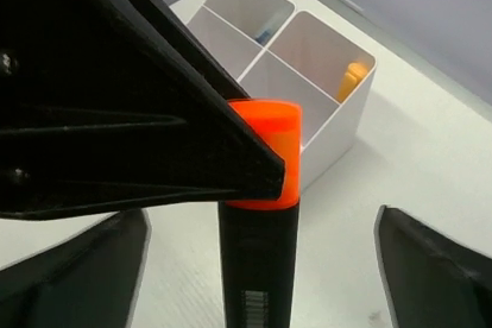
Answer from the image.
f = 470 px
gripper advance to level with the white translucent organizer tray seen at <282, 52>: 29.3 cm.
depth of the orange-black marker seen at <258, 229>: 14.2 cm.
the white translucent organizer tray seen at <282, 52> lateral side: Right.
